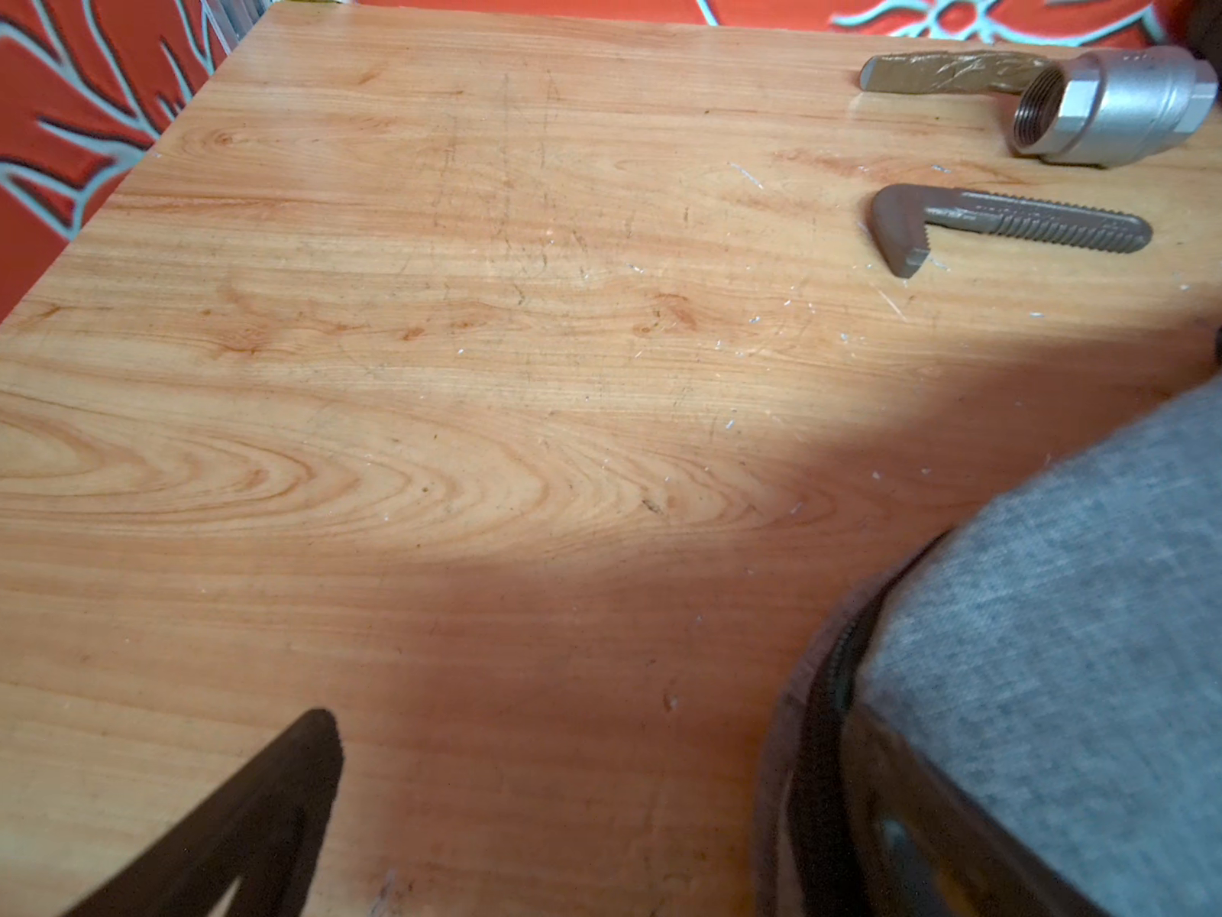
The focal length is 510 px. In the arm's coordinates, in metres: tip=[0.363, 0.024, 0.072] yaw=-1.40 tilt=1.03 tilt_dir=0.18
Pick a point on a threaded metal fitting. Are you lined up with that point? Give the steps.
Threaded metal fitting: at (1110, 104)
Going straight down, the gripper lands at: (579, 759)
Offset right in the image: about 0.254 m
Offset up in the image: about 0.246 m
Image right, in the arm's axes = (cos(yaw), sin(yaw)) = (cos(-1.40), sin(-1.40)) = (0.170, -0.985)
Image up, in the arm's axes = (-sin(yaw), cos(yaw)) = (0.985, 0.170)
Move = offset right * image right + offset up * image up = 0.254 * (0.170, -0.985) + 0.246 * (0.985, 0.170) = (0.285, -0.208) m
Goal = tip + move = (0.363, 0.024) + (0.285, -0.208) = (0.648, -0.184) m
Distance to move = sqrt(0.285^2 + (-0.208)^2) = 0.353 m
Lined up (within 0.02 m)? 0.353 >= 0.02, so no
